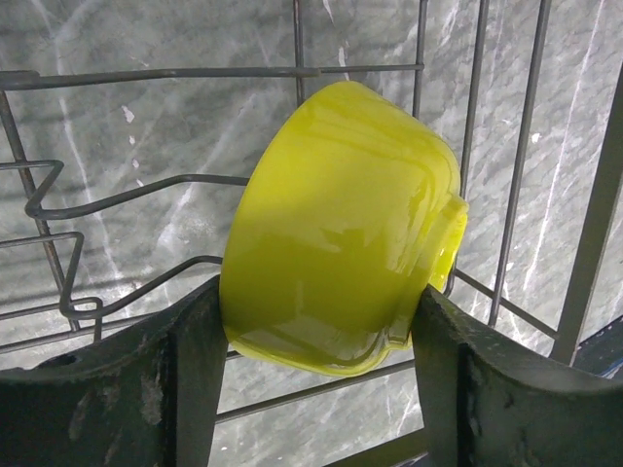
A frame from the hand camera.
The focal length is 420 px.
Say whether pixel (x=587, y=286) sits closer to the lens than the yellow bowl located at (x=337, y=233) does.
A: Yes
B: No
B
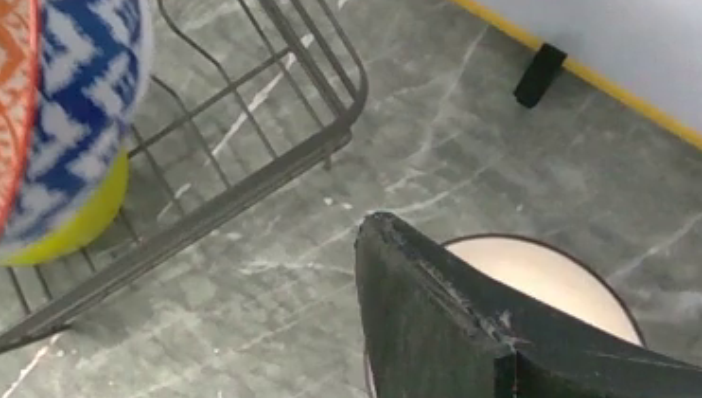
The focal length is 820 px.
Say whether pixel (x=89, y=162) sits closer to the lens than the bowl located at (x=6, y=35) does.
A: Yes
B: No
A
